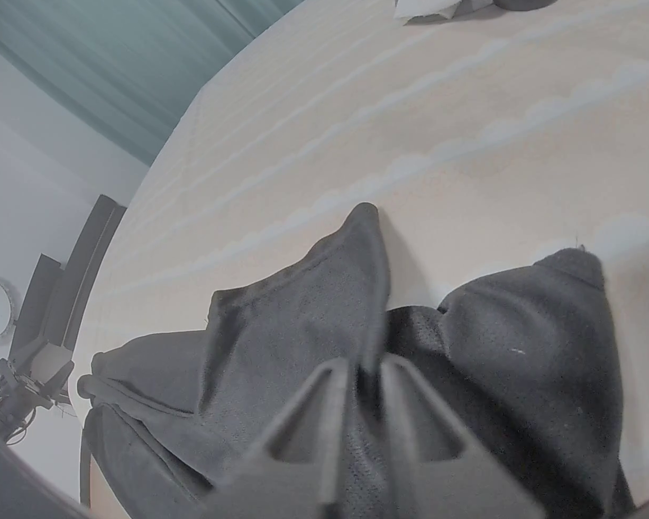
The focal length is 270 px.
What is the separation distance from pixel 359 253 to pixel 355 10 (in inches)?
17.49

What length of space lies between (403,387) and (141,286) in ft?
1.437

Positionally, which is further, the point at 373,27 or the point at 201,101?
the point at 201,101

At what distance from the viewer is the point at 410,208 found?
136 mm

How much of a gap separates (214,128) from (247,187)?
1.087 ft

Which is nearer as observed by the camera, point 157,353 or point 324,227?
point 324,227

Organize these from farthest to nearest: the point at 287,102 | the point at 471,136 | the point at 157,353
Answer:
the point at 287,102
the point at 157,353
the point at 471,136

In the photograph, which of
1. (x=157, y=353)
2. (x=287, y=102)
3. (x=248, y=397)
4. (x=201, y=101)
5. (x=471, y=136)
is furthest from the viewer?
(x=201, y=101)

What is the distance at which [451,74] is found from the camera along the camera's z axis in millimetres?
150

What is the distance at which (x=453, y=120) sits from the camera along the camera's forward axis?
0.137m

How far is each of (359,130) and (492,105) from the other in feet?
0.323

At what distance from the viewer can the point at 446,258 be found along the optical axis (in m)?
0.114

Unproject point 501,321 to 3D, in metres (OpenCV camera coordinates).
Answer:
(0.064, 0.025, 0.088)

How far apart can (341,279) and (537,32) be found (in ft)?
0.703

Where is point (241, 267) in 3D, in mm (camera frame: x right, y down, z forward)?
(-67, 8, 219)

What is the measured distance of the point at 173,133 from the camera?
1.021 metres

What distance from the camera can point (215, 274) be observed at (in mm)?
244

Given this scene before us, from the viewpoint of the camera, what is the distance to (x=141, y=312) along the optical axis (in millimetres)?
351

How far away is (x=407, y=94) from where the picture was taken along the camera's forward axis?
0.171 m

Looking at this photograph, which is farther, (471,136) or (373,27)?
(373,27)

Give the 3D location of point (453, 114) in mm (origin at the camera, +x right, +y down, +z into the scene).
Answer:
(77, -86, 139)

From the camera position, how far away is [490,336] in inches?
3.52

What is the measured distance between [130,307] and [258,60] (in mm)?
636
